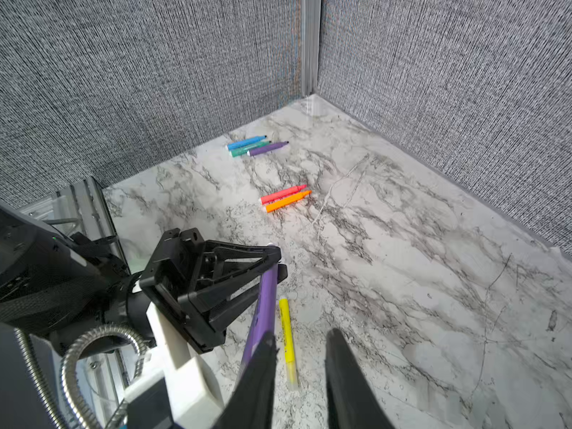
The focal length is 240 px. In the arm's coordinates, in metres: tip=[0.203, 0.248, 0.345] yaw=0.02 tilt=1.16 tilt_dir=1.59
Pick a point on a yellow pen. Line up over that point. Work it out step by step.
Yellow pen: at (287, 336)
Spot straight below the gripper: (303, 403)
Error right in the picture ≈ -0.026 m
Error up in the picture ≈ 0.082 m
Picture right, in the arm's axes = (cos(yaw), sin(yaw)) = (cos(0.02), sin(0.02)) = (1.000, 0.020)
Picture up, in the arm's axes = (-sin(yaw), cos(yaw)) = (-0.020, 1.000)
Move = error right × picture right + error up × picture up = -0.026 × (1.000, 0.020) + 0.082 × (-0.020, 1.000) = (-0.028, 0.081) m
Target = tip + move = (0.203, 0.248) + (-0.028, 0.081) = (0.175, 0.329) m
Length of the move = √((-0.028)² + 0.081²) = 0.086 m
Already lined up (within 0.02 m)? 0.086 ≥ 0.02, so no
